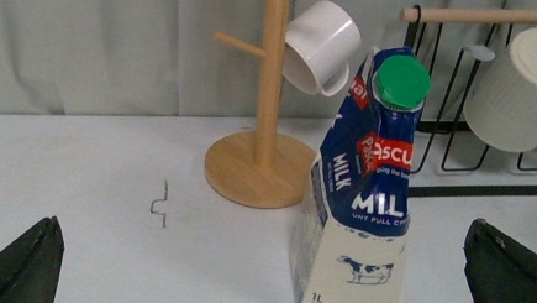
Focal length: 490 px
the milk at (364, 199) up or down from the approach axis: Down
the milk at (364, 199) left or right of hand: Right
